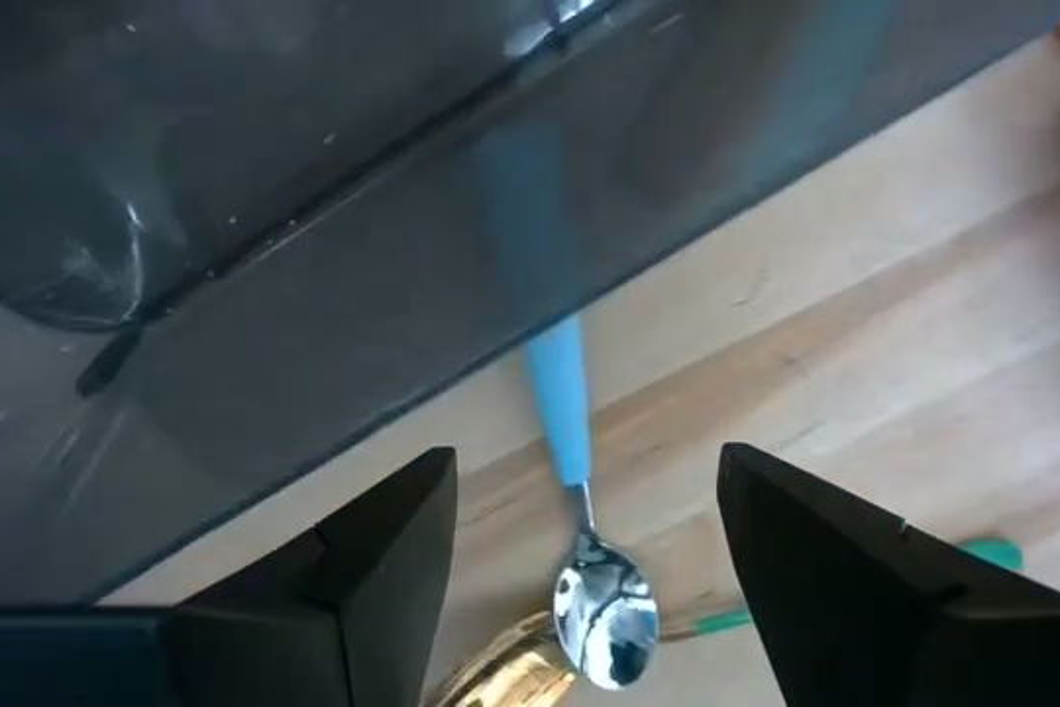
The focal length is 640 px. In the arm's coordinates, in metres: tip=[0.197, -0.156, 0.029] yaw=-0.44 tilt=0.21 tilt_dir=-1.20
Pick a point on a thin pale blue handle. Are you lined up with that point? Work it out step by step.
Thin pale blue handle: at (556, 350)
Spot straight below the gripper: (550, 358)
Gap right in the picture ~ 0.001 m
Gap up in the picture ~ 0.002 m
Picture right, in the arm's axes = (cos(yaw), sin(yaw)) = (cos(-0.44), sin(-0.44)) = (0.905, -0.426)
Picture up, in the arm's axes = (-sin(yaw), cos(yaw)) = (0.426, 0.905)
Move = gap right * picture right + gap up * picture up = 0.001 * (0.905, -0.426) + 0.002 * (0.426, 0.905) = (0.002, 0.001) m
Target = tip + move = (0.197, -0.156) + (0.002, 0.001) = (0.199, -0.155) m
Length of the move = sqrt(0.002**2 + 0.001**2) = 0.002 m
Lined up (within 0.02 m)? 0.002 < 0.02, so yes
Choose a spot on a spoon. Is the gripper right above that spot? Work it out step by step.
Spoon: at (603, 598)
Spot straight below the gripper: (550, 358)
Gap right in the picture ~ 0.013 m
Gap up in the picture ~ -0.070 m
Picture right, in the arm's axes = (cos(yaw), sin(yaw)) = (cos(-0.44), sin(-0.44)) = (0.905, -0.426)
Picture up, in the arm's axes = (-sin(yaw), cos(yaw)) = (0.426, 0.905)
Move = gap right * picture right + gap up * picture up = 0.013 * (0.905, -0.426) + (-0.070) * (0.426, 0.905) = (-0.018, -0.069) m
Target = tip + move = (0.197, -0.156) + (-0.018, -0.069) = (0.179, -0.225) m
Length of the move = sqrt((-0.018)**2 + (-0.069)**2) = 0.071 m
Lined up (within 0.02 m)? 0.071 >= 0.02, so no
